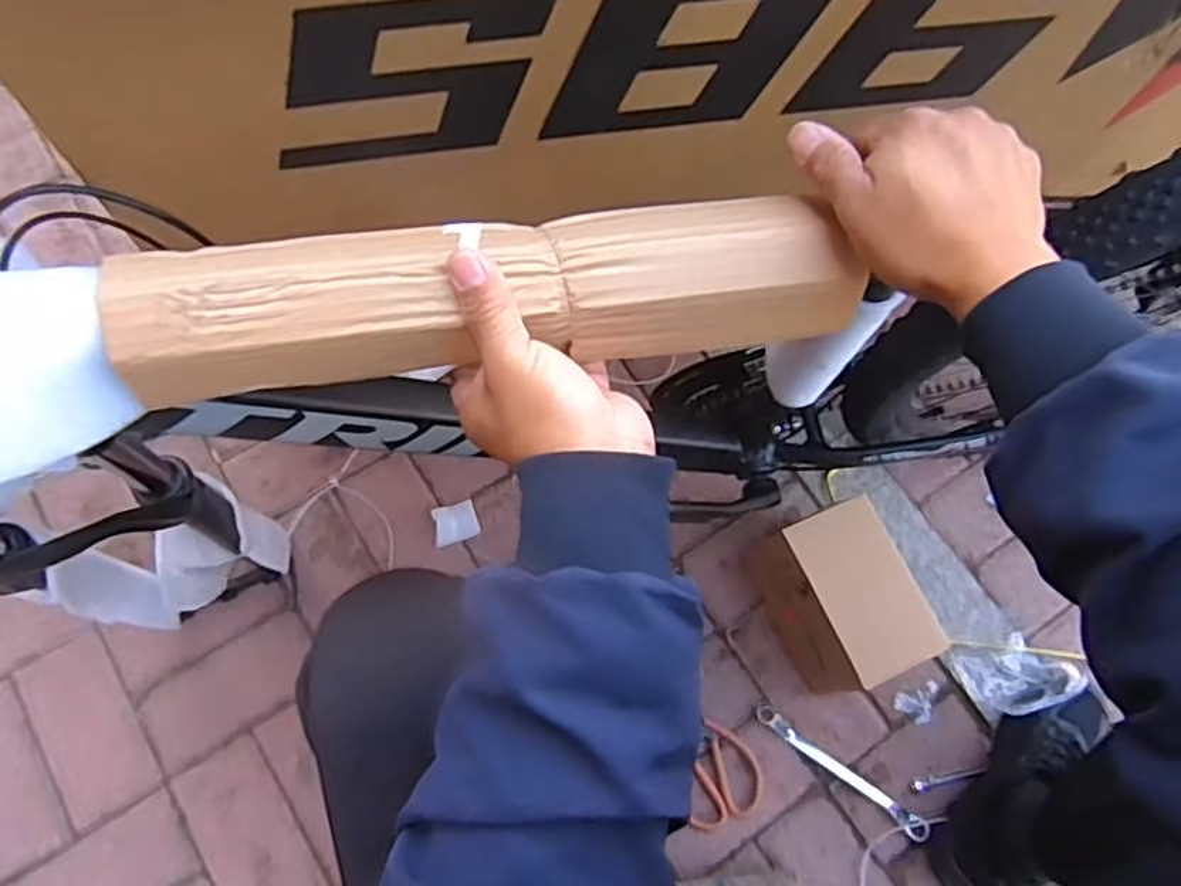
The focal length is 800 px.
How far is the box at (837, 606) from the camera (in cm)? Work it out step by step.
Opposite edges: (799, 520), (887, 682)
Real size across the view ≈ 20.0 cm
Apparent size = √((887 - 799)² + (682 - 520)²) = 184 px
Distance = focal length · real size / apparent size = 800 · 20.0 / 184 = 87.0 cm
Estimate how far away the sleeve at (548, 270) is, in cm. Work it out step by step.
Opposite edges: (103, 336), (860, 260)
Real size across the view ≈ 41.2 cm
Apparent size = √((860 - 103)² + (336 - 260)²) = 761 px
Distance = focal length · real size / apparent size = 800 · 41.2 / 761 = 43.3 cm
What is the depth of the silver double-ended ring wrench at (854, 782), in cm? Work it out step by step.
Opposite edges: (758, 706), (927, 838)
Real size across the view ≈ 23.9 cm
Apparent size = √((927 - 758)² + (838 - 706)²) = 214 px
Distance = focal length · real size / apparent size = 800 · 23.9 / 214 = 89.3 cm
